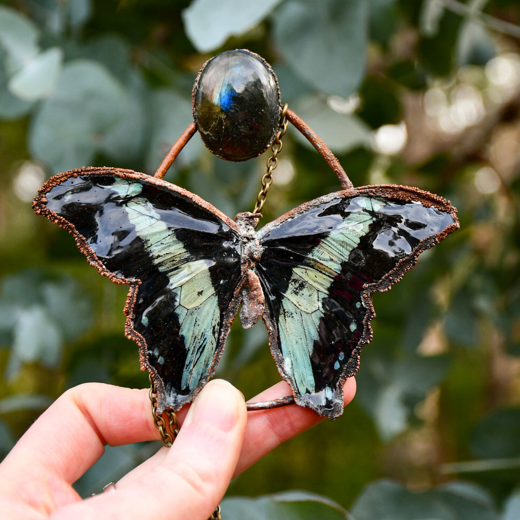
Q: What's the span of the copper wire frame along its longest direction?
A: Roughly 7.6 cm
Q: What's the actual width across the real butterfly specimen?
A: Roughly 9.0 cm
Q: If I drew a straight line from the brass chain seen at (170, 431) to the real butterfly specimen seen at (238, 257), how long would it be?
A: Roughly 4.9 cm
